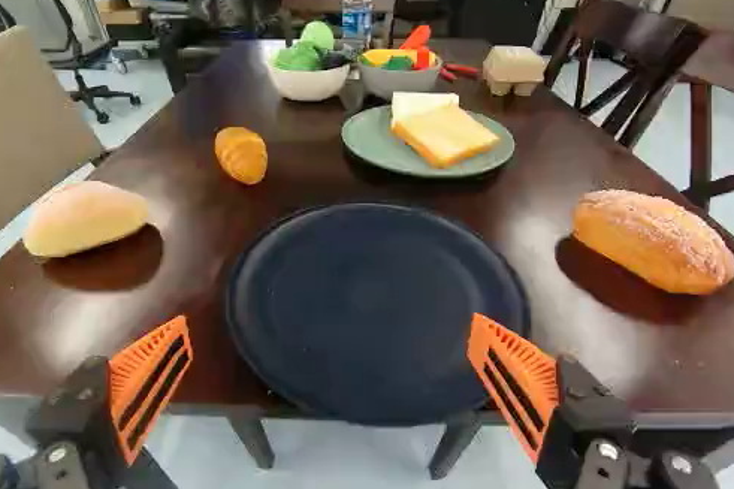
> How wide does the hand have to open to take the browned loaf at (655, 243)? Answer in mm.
73 mm.
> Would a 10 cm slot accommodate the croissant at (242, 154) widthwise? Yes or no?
Yes.
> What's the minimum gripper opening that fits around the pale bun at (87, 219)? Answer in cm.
6.6 cm.
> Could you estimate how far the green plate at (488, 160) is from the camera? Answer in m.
0.496 m.
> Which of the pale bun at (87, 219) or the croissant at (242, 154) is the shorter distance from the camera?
The pale bun.
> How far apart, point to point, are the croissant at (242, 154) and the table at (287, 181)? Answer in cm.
6.7 cm.
